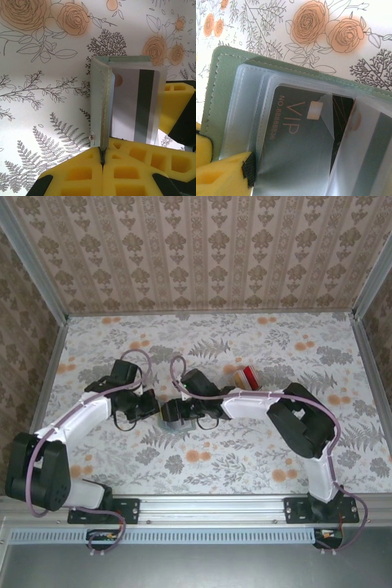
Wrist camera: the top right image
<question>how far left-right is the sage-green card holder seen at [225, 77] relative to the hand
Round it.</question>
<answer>Left 4 cm.</answer>
